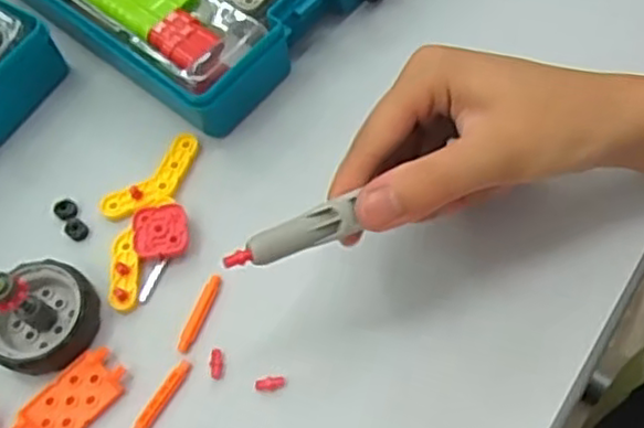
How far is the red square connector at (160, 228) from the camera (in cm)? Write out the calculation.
Edges: (167, 203), (167, 261)
Real size: about 2.8 cm
Apparent size = 261 - 203 = 58 px
Focal length: about 740 px
Depth = focal length * real size / apparent size = 740 * 2.8 / 58 = 35.7 cm
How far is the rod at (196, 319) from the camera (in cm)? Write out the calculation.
Edges: (218, 274), (180, 355)
Real size: about 4.1 cm
Apparent size = sqrt((218 - 180)^2 + (355 - 274)^2) = 89 px
Depth = focal length * real size / apparent size = 740 * 4.1 / 89 = 34.1 cm
